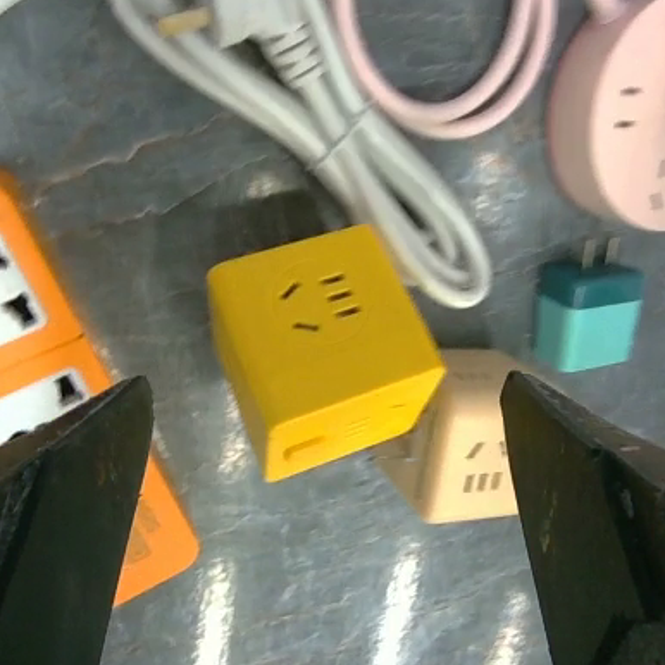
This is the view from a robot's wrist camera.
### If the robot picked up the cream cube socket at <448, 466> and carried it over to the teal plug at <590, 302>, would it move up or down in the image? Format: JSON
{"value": "up"}

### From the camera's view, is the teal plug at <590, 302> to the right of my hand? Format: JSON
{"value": true}

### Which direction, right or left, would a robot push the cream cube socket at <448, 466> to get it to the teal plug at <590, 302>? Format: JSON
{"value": "right"}

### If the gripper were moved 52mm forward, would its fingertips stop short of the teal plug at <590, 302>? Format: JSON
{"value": true}

